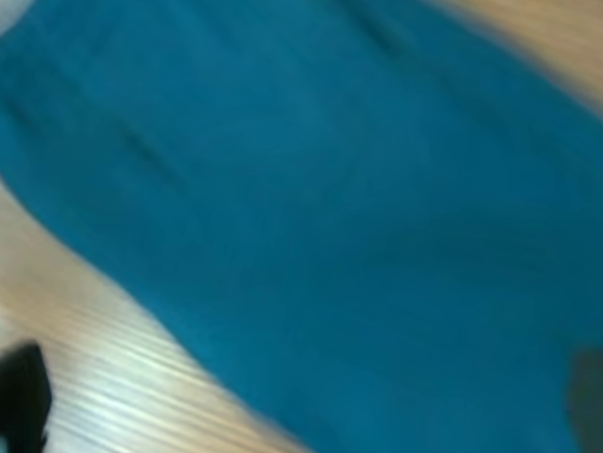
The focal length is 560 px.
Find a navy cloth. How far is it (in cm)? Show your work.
Pixel: (385, 226)
Endpoints: (232, 391), (485, 34)
Size in the image = √((485 - 232)² + (391 - 34)²) = 438 px
Actual size ≈ 26.6 cm
Distance = focal length × actual size / size in the image = 560 × 26.6 / 438 = 34.0 cm
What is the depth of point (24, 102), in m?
0.368
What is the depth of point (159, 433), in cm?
35.9
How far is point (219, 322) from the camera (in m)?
0.348
